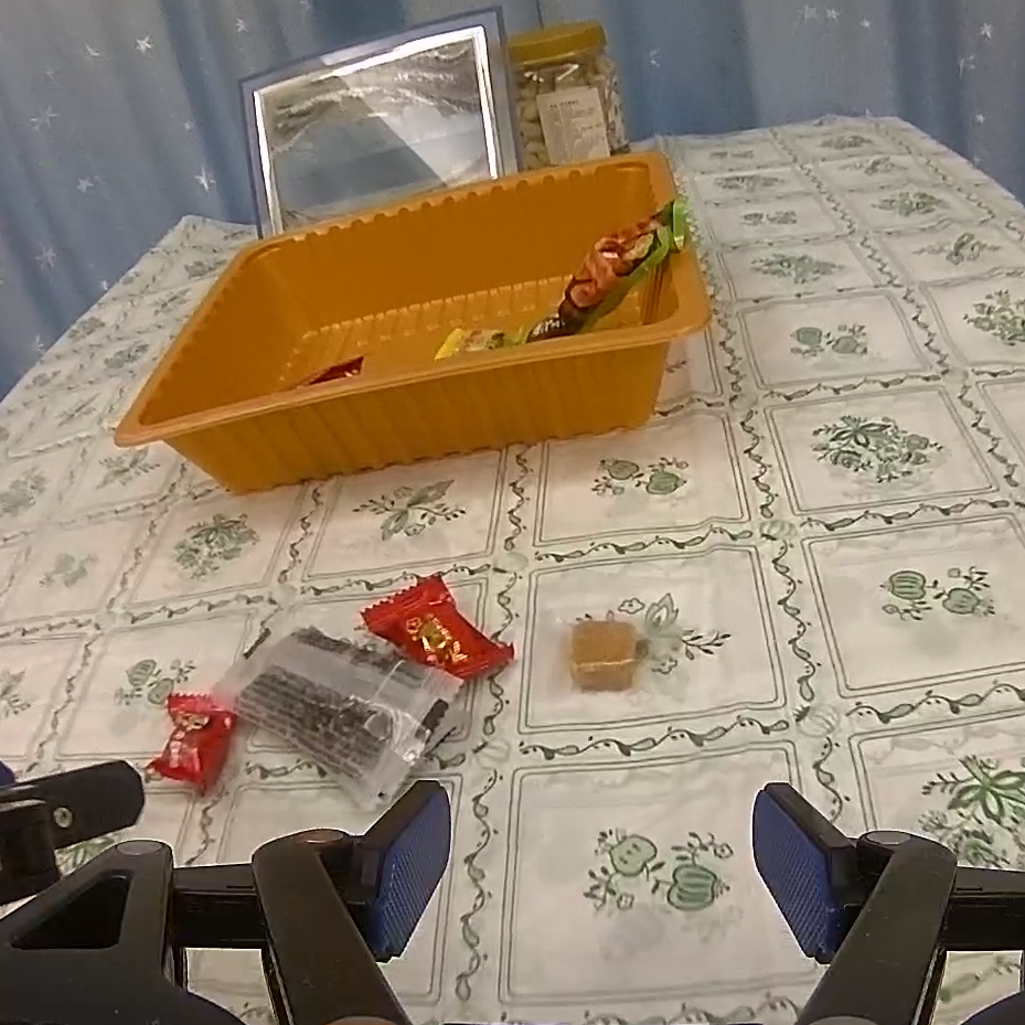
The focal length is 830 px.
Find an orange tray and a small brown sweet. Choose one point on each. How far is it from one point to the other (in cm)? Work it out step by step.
Orange tray: at (406, 447), depth ≈ 36.1 cm
Small brown sweet: at (601, 659), depth ≈ 26.1 cm
Difference in the image plane ≈ 12.4 cm
Depth difference = 36.1 - 26.1 = 10.0 cm
Total distance = √(difference in the image plane² + depth difference²) = √(12.4² + 10.0²) = 15.9 cm
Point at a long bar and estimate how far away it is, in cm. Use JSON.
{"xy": [621, 265], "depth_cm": 33.9}
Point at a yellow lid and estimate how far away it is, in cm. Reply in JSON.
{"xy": [559, 43], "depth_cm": 52.3}
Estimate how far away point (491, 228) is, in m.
0.451
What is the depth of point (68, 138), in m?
0.677
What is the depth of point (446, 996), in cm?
20.0
